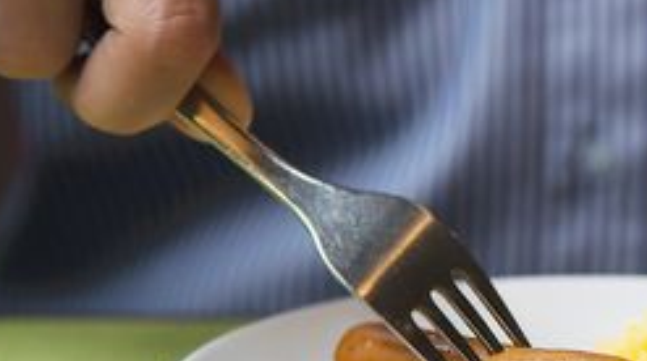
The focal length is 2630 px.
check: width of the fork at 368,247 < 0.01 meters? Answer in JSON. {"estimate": false}
